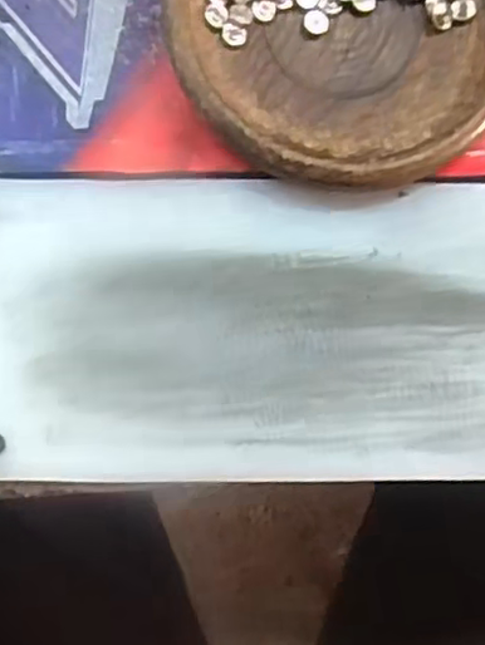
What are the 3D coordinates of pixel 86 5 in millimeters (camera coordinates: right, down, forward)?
(-51, -103, 263)

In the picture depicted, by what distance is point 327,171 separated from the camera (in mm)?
242

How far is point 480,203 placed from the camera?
0.256 meters

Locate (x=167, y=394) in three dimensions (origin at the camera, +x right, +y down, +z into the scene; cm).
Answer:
(-2.2, 2.2, 23.4)

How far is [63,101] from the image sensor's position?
0.833 ft

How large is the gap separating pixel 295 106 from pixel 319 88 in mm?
11

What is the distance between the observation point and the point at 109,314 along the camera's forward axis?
23.7cm

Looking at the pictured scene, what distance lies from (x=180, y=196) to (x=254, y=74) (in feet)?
0.150

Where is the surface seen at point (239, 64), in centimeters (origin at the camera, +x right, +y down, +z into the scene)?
(-0.1, -8.1, 25.5)

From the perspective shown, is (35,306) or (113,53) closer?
(35,306)

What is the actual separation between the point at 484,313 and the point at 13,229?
0.486 feet

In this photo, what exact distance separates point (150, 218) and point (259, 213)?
0.034 meters

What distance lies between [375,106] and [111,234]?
0.093 m

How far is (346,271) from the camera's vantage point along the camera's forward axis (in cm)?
24.7

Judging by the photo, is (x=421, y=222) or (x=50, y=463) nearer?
(x=50, y=463)

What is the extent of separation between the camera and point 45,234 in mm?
241

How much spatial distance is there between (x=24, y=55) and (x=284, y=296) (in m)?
0.114

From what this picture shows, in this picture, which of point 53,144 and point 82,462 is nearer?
point 82,462

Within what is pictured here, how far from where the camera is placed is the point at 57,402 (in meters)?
0.230

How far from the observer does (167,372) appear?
23.6cm

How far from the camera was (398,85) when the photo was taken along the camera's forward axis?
0.854ft
